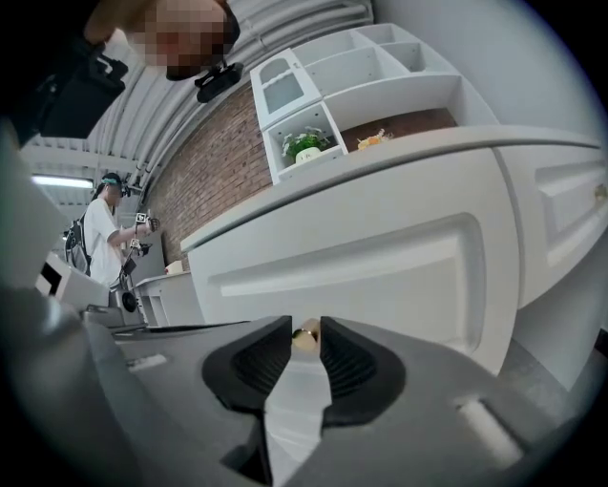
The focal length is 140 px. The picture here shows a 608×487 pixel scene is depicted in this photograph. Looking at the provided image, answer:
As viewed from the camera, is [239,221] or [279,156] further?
[279,156]

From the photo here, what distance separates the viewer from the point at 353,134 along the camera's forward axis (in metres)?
0.680

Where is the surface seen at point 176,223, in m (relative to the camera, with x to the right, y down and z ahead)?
(-1.575, -0.240, 1.430)

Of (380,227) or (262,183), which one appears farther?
(262,183)

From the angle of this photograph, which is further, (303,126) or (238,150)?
(238,150)

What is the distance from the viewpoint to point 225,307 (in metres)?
0.162

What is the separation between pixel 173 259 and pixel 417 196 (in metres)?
2.314

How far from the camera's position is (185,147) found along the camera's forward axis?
4.471 feet

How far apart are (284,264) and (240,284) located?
6.3cm

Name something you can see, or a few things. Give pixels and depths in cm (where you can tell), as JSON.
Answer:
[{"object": "brick wall", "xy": [204, 170], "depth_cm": 117.4}, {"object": "green plant", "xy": [305, 145], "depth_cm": 52.6}, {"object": "small brass knob", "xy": [305, 334]}]

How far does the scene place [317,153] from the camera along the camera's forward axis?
20.36 inches

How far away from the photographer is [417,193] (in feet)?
0.255

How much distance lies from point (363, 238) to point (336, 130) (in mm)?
519

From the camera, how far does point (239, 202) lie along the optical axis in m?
1.012

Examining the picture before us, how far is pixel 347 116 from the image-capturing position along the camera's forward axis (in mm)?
547

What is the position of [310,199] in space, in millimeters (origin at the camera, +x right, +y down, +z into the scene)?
(5, -34, 106)

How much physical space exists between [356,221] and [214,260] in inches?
6.41

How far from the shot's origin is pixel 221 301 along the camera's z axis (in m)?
0.164
